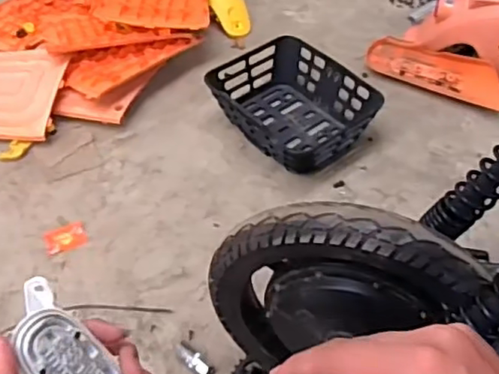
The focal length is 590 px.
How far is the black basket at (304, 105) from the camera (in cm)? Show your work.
Edge pixels: (222, 63), (349, 153)
Real size ≈ 33.7 cm
Size in the image = √((349 - 222)² + (153 - 63)²) = 156 px
Depth = focal length · real size / size in the image = 590 · 33.7 / 156 = 127.5 cm
